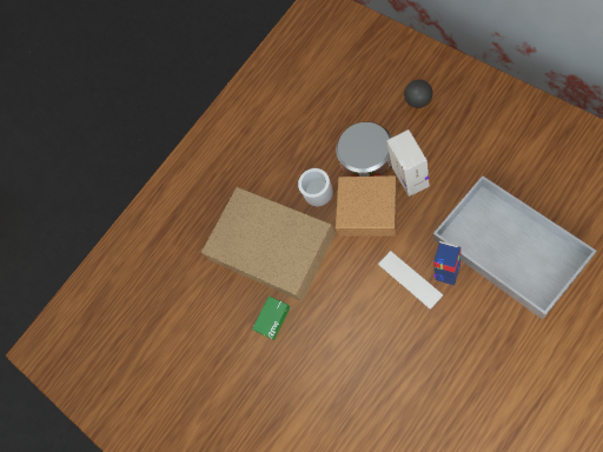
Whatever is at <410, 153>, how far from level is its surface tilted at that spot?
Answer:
Around 0°
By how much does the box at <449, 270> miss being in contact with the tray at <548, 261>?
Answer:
Around 0.008 m
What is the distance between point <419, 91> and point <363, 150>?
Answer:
Around 0.122 m
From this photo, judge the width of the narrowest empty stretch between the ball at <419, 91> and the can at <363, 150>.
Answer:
Around 0.056 m
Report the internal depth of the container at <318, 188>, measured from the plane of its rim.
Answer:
Around 0.031 m
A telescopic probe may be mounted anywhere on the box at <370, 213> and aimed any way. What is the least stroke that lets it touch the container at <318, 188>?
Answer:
Around 0.013 m
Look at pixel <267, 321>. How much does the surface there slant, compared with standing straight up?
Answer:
Around 90°
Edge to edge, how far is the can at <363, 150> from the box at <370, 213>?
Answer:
Around 0.008 m
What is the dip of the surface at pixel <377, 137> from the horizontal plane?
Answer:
Around 0°
